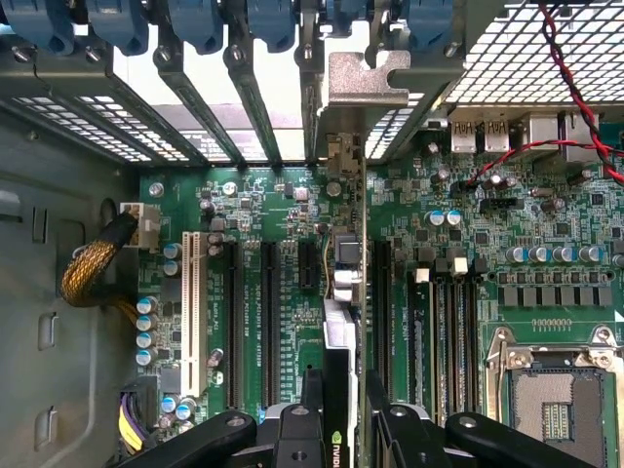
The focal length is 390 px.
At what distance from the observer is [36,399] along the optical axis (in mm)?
147

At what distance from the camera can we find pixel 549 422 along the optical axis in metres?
0.207

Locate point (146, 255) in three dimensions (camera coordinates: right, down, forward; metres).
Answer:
(-0.092, 0.010, 0.215)

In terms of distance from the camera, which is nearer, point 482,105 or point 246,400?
point 482,105

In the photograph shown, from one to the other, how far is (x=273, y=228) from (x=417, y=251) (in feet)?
0.267

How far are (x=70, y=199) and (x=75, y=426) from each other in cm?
10.1

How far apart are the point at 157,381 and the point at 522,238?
0.218m

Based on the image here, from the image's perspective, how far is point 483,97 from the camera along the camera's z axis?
0.176 meters

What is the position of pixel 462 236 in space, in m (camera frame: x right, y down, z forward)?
(0.085, -0.001, 0.215)

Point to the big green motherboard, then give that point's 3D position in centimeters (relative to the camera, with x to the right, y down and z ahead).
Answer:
(283, 205), at (-1.6, -1.9, 21.7)

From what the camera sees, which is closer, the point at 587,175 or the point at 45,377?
the point at 45,377

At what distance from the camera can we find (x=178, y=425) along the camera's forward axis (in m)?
0.207

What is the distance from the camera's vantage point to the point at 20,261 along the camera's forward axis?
0.140 meters

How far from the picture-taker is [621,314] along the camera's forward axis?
0.212 meters

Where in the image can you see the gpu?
(339, 282)

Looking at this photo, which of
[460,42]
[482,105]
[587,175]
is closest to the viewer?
[460,42]

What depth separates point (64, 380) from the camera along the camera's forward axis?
0.163 meters

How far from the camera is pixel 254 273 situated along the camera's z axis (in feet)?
0.704

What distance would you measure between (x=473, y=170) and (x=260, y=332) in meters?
0.151
